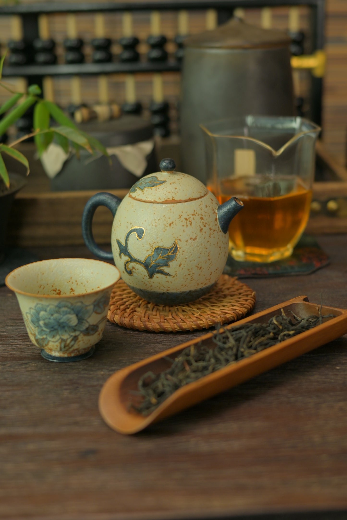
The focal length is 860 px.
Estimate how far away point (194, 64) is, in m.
0.81
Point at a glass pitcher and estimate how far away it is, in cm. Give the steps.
Position in the image: (263, 181)
Endpoints: (256, 116), (271, 261)
Size in pixels = √((271 − 256)² + (261 − 116)²) = 146 px
True size ≈ 12.4 cm
Depth = focal length × true size / size in pixels = 860 × 12.4 / 146 = 73.0 cm
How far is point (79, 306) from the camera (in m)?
0.56
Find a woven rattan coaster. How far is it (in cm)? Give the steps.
Position in the image: (185, 314)
Endpoints: (107, 316), (254, 302)
Size in pixels = √((254 − 107)² + (316 − 302)²) = 148 px
True size ≈ 10.9 cm
Depth = focal length × true size / size in pixels = 860 × 10.9 / 148 = 63.3 cm
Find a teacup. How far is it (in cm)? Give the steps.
Position in the image: (64, 304)
Endpoints: (59, 258), (70, 360)
Size in pixels = √((70 − 59)² + (360 − 258)²) = 103 px
True size ≈ 6.8 cm
Depth = focal length × true size / size in pixels = 860 × 6.8 / 103 = 56.8 cm
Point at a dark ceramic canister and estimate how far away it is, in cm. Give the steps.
Position in the image: (232, 82)
Endpoints: (182, 168), (272, 30)
Size in pixels = √((272 − 182)² + (168 − 30)²) = 165 px
True size ≈ 15.4 cm
Depth = focal length × true size / size in pixels = 860 × 15.4 / 165 = 80.3 cm
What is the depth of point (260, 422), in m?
0.52
